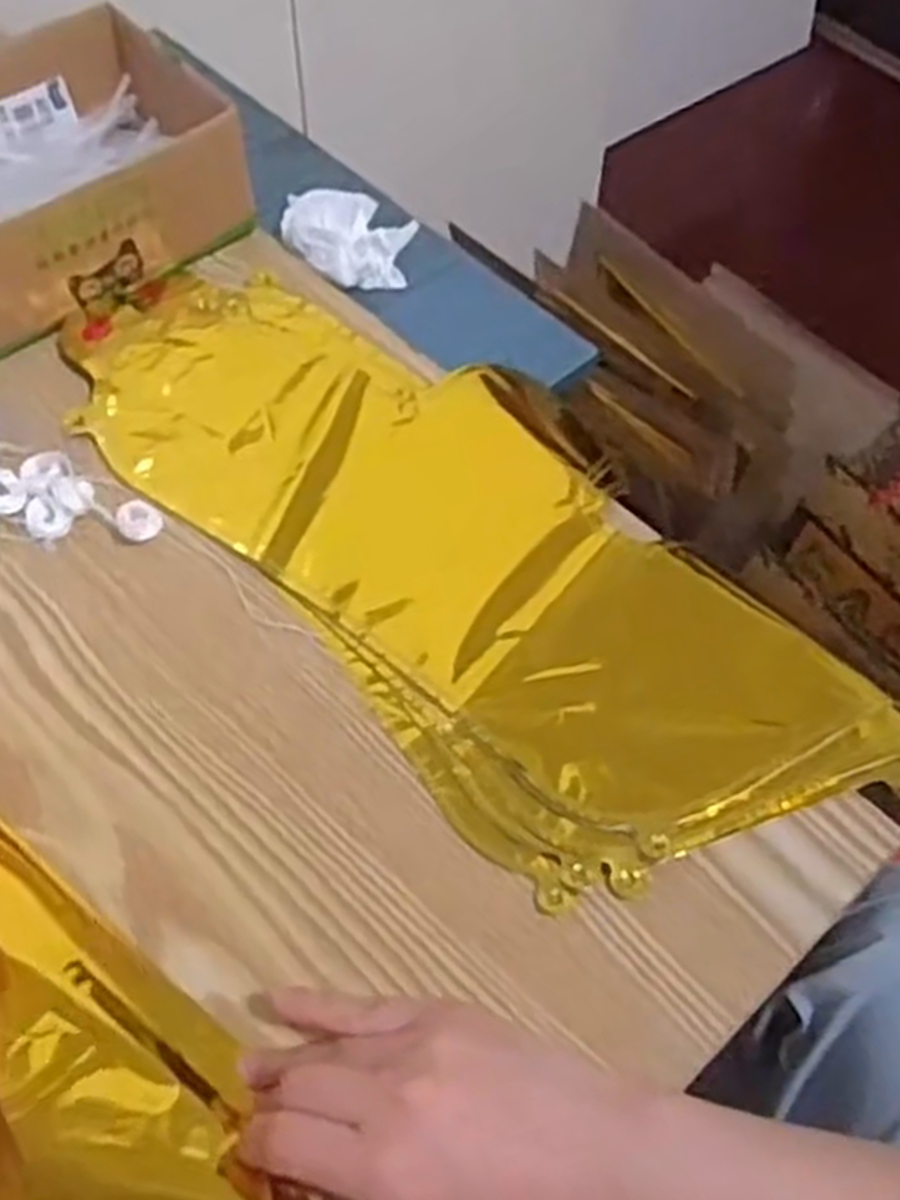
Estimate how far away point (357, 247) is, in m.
0.625
